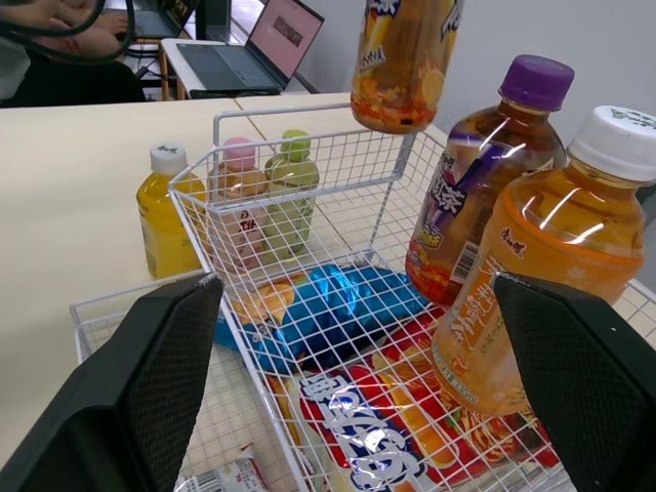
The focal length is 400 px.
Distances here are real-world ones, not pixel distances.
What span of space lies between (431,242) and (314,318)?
0.133 m

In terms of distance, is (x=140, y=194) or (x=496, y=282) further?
(x=140, y=194)

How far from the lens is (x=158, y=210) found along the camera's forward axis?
0.378 metres

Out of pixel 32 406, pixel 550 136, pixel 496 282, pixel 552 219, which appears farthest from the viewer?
pixel 32 406

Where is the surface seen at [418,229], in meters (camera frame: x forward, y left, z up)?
(0.284, -0.062, 0.011)

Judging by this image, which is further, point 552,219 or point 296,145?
point 296,145

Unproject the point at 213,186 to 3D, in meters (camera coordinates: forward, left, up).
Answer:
(0.317, 0.092, 0.046)

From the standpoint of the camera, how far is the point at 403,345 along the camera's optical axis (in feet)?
1.232

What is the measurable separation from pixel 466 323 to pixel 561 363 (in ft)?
0.495

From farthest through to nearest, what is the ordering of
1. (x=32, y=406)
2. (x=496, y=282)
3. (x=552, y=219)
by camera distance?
(x=32, y=406) → (x=552, y=219) → (x=496, y=282)

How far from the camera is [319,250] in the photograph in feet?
1.724

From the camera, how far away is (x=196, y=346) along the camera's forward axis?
8.2cm

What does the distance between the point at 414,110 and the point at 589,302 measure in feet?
0.645

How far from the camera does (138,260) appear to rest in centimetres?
47.0

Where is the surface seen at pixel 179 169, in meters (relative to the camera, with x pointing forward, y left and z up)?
(0.380, 0.143, 0.070)

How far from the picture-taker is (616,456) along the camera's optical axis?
2.40 inches

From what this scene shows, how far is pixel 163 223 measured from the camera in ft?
1.263

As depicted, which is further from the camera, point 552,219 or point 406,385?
point 406,385

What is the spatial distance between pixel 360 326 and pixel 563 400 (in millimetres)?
302

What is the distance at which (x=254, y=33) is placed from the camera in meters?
1.377

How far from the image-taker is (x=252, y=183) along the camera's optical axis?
418 mm

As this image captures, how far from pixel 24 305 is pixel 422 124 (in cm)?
42.1

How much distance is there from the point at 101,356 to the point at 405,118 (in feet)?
0.746
